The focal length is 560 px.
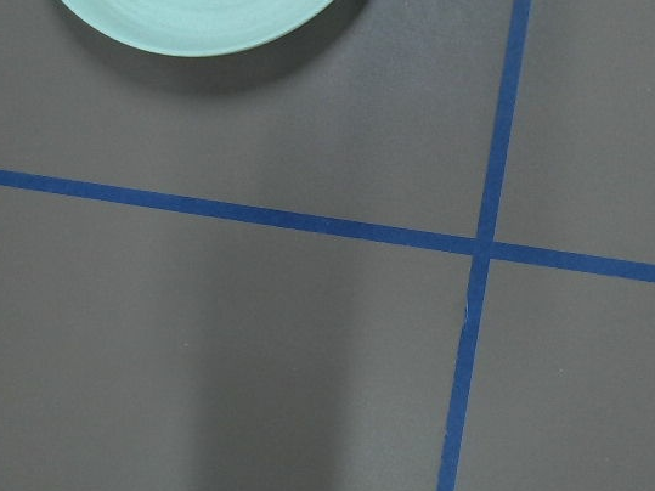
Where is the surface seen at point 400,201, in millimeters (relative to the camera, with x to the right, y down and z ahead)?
(43, -26, 334)

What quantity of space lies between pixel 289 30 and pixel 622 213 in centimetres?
21.5

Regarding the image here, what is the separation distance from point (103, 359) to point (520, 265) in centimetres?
25.9

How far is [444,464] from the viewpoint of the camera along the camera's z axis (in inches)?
12.94

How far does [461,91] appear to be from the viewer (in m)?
0.333

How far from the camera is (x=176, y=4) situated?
1.120ft

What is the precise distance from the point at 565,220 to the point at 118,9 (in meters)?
0.294

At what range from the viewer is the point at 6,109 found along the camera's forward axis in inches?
13.99

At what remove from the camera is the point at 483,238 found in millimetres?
329

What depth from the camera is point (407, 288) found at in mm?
333

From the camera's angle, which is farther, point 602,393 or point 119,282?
point 119,282

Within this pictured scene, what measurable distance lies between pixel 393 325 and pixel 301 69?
16.3 centimetres

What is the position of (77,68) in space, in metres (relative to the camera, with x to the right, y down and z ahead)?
(-0.159, -0.112, 0.352)

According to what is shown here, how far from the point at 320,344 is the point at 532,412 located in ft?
0.422

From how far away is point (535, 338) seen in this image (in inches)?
12.84

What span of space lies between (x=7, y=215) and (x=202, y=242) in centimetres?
12.9

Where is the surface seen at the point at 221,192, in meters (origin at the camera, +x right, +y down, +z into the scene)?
(-0.065, -0.032, 0.343)

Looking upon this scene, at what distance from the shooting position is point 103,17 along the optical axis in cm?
33.2

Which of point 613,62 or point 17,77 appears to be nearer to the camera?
point 613,62

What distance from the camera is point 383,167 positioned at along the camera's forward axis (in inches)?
13.20
